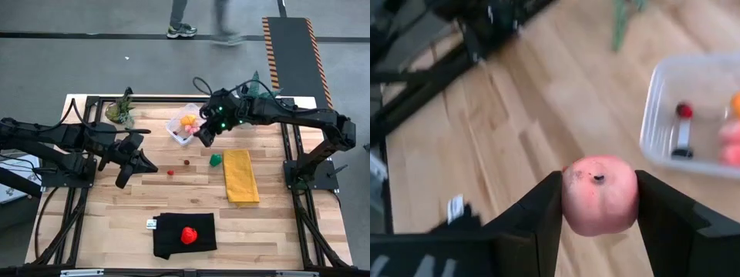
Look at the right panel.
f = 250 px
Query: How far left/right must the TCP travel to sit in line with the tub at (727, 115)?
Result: right by 17.7 cm
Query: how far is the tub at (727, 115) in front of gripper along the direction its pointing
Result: 20.8 cm
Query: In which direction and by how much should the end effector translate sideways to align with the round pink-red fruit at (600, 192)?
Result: left by 0.2 cm
